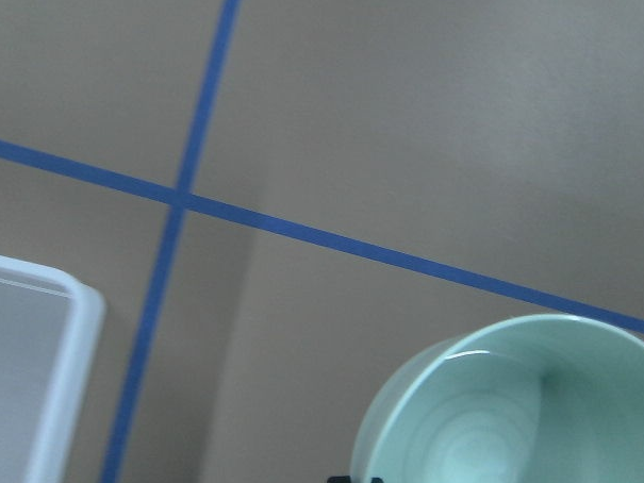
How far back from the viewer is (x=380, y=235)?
1.104ft

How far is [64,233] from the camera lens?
28.9 centimetres

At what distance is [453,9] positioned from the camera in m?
0.36

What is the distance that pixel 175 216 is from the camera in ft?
1.00

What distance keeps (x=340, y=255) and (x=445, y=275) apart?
3.04 inches

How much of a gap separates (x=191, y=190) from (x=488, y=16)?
25.4 cm

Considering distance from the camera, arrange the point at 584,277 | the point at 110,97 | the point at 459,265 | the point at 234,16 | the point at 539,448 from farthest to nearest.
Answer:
the point at 584,277
the point at 459,265
the point at 234,16
the point at 110,97
the point at 539,448

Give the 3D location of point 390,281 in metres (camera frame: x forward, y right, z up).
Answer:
(0.336, 0.046, -0.027)

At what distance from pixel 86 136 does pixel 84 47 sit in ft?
0.18

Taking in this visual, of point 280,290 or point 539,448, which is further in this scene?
point 280,290

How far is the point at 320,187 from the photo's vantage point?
1.078ft

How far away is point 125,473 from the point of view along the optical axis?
28.8 cm

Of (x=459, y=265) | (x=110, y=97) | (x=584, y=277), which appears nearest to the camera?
(x=110, y=97)

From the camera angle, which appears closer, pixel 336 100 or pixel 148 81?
pixel 148 81

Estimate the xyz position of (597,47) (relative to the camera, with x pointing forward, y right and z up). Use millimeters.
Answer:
(391, 218, 154)

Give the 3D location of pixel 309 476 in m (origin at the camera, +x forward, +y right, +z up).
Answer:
(0.313, -0.008, -0.149)

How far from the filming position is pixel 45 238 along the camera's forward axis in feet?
0.94

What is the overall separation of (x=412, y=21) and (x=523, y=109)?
10.5cm

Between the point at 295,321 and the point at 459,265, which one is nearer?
the point at 295,321

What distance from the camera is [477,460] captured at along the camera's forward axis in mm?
219

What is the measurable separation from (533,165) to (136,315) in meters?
0.30

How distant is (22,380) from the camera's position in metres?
0.28

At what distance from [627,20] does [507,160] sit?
0.17 meters
